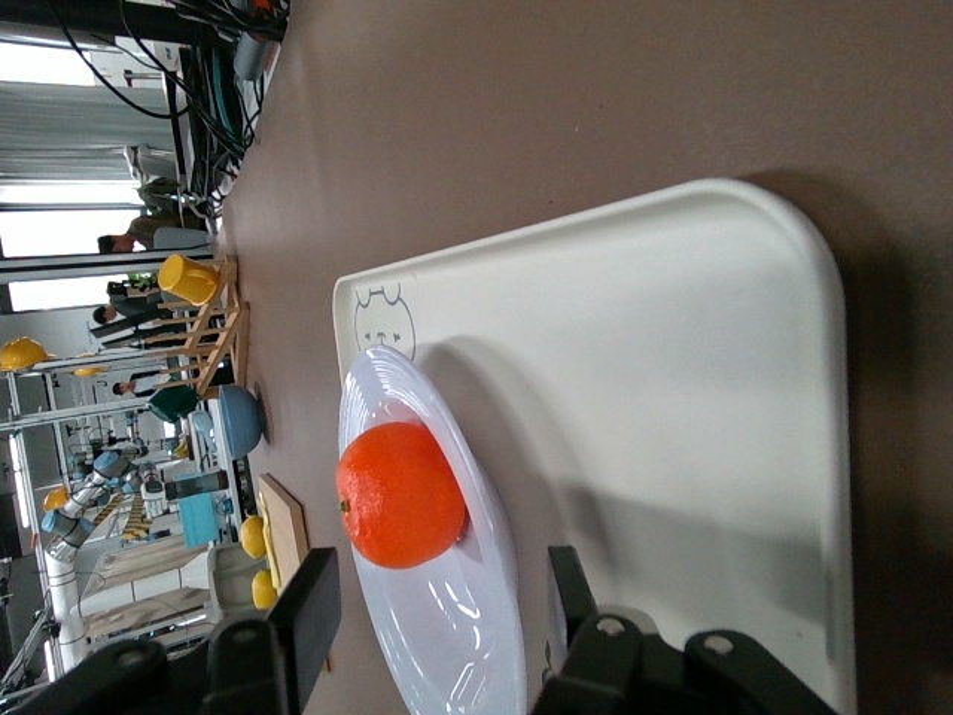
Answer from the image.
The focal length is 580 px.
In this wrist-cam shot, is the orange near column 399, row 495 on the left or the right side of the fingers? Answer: Hmm, left.
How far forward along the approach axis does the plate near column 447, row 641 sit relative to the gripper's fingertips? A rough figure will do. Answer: About 167mm, forward only.
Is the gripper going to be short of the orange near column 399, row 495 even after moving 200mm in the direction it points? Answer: no
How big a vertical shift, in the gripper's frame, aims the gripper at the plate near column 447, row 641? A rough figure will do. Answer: Jog 130mm down.
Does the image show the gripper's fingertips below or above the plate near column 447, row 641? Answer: In the image, the gripper's fingertips are above the plate near column 447, row 641.
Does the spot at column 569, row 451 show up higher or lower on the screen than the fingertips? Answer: In the image, the spot at column 569, row 451 appears higher than the fingertips.
